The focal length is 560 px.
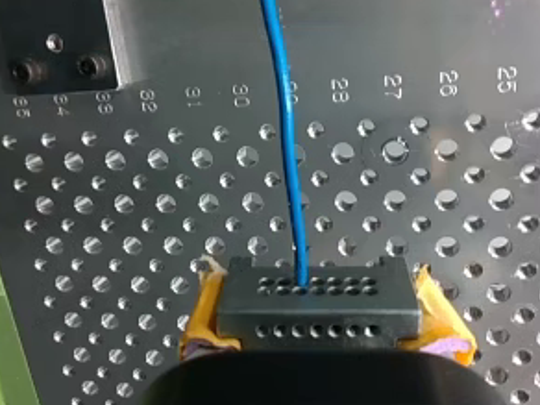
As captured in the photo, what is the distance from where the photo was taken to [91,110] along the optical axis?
243mm

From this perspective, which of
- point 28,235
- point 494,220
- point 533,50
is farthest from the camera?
point 28,235

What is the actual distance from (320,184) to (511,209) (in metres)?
0.075

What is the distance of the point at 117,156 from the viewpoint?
24.8 centimetres

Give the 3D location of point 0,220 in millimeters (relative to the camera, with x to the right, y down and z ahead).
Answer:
(-127, 9, 275)

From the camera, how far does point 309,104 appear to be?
21.7 centimetres

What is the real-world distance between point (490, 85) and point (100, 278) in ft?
0.631

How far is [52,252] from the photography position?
0.273 m

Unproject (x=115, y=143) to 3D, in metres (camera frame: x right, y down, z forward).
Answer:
(-0.066, -0.025, 0.245)

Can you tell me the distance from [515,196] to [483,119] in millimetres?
33

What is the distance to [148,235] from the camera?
25.6 centimetres

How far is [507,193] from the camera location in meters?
0.208

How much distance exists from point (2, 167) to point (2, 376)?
0.395ft

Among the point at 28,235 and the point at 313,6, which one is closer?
the point at 313,6

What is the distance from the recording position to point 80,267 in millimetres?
274

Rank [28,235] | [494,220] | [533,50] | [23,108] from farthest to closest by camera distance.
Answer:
[28,235] > [23,108] > [494,220] > [533,50]

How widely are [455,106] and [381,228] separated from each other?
0.056m

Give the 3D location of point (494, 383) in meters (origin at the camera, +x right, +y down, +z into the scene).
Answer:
(0.097, 0.078, 0.234)

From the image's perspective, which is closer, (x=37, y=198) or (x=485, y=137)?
(x=485, y=137)

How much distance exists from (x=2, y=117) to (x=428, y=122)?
0.183 m

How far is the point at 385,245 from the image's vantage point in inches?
8.95

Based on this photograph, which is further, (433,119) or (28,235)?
(28,235)

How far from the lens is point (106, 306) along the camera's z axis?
0.276 metres
